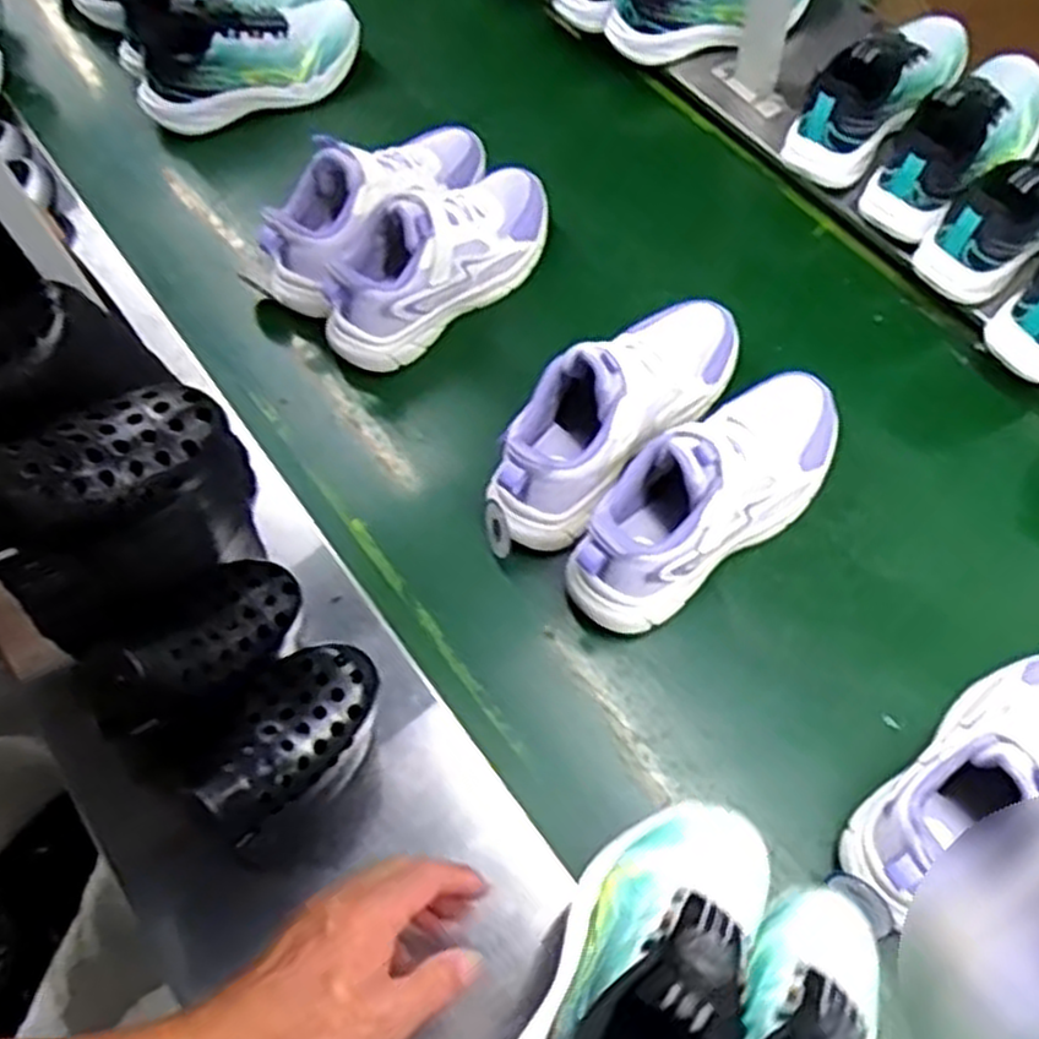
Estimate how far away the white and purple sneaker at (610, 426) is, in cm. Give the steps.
Edges: (487, 537), (725, 306)
Real size across the line of sight: about 26.3 cm
Size in the image = sqrt((725 - 487)^2 + (537 - 306)^2) = 332 px
Focal length: about 920 px
Depth = focal length * real size / size in the image = 920 * 26.3 / 332 = 72.9 cm
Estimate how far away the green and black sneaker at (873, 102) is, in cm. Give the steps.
Edges: (948, 16), (795, 173)
Real size across the line of sight: about 20.7 cm
Size in the image = sqrt((948 - 795)^2 + (173 - 16)^2) = 219 px
Depth = focal length * real size / size in the image = 920 * 20.7 / 219 = 87.0 cm
